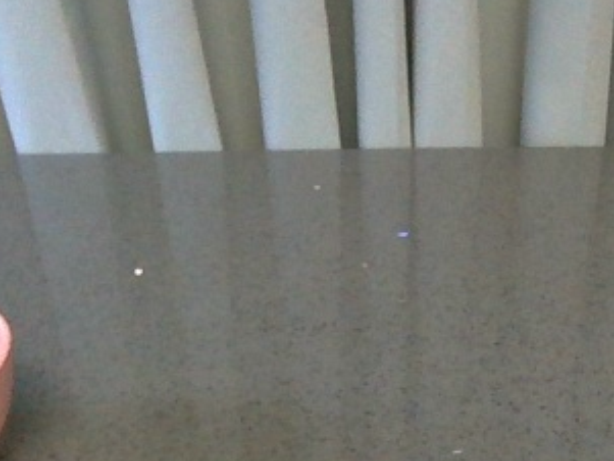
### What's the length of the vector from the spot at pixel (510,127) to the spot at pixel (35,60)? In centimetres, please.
42.1

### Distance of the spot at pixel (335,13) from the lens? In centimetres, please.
72.4

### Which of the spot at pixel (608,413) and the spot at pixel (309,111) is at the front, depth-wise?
spot at pixel (608,413)

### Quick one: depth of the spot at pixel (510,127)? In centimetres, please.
76.1

